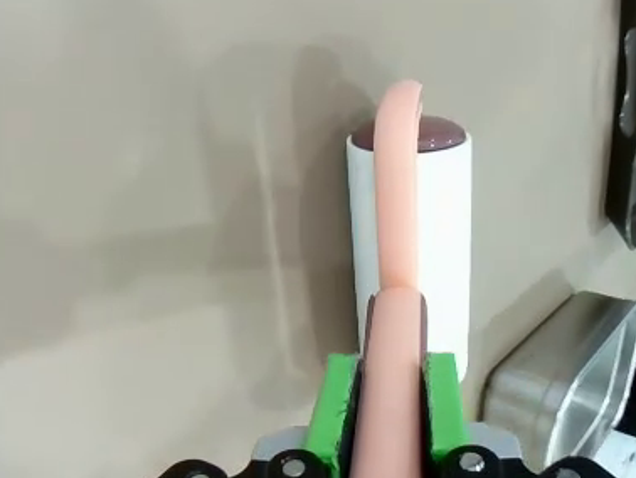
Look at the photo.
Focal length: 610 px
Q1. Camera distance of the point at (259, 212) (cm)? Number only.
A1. 20.2

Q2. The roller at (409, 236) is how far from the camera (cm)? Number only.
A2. 17.8

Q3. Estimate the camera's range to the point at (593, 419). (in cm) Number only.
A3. 46.2

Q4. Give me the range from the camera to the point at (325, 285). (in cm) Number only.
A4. 23.4

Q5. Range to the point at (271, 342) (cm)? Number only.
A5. 22.0

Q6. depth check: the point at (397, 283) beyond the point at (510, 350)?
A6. no

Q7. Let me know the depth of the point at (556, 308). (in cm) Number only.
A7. 43.1

